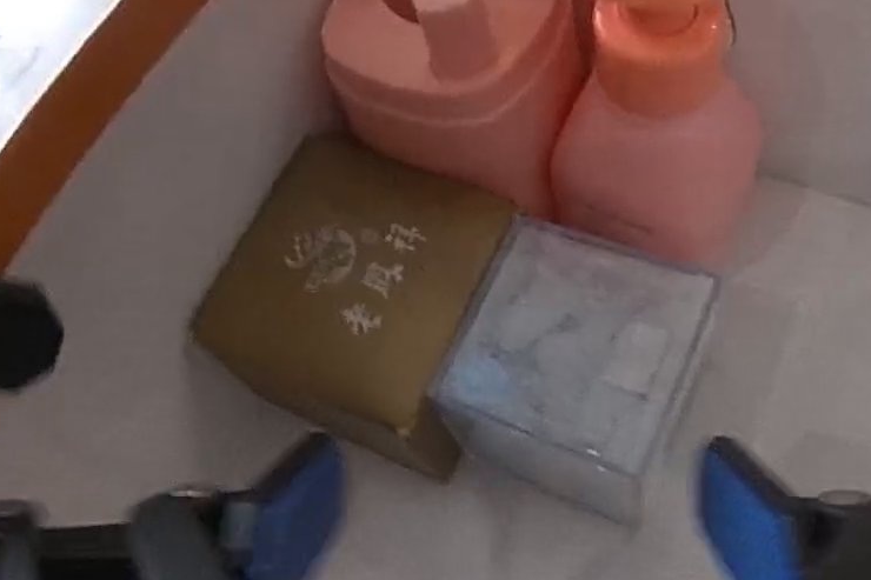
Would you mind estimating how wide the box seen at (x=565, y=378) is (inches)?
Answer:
I'd put it at 1.8 in.
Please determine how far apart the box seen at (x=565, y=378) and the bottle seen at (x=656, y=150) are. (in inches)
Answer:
I'd say 2.0 in.
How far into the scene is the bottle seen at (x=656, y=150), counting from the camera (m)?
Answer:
0.179 m.
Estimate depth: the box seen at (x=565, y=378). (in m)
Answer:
Approximately 0.171 m.
